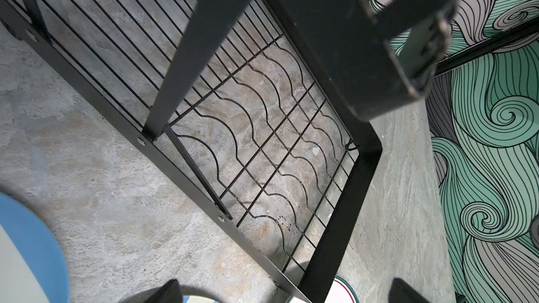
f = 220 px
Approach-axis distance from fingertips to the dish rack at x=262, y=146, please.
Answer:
~20.9 centimetres
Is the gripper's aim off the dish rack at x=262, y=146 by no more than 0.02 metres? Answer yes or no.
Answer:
no
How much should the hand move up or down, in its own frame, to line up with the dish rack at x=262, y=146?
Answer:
down: 2.7 centimetres
